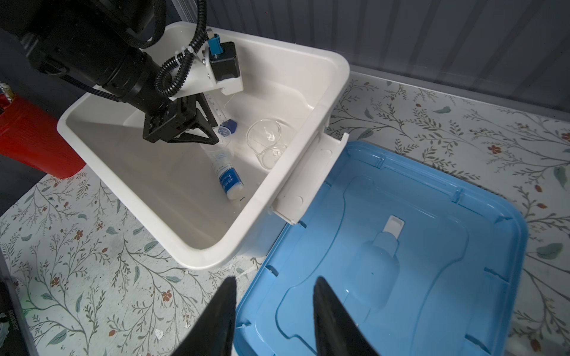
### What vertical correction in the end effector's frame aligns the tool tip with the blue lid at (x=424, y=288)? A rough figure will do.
You'd move 14 centimeters down.

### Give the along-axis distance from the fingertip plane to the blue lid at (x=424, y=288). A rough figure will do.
9 centimeters or so.

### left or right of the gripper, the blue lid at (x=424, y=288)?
Right, judging by the image.

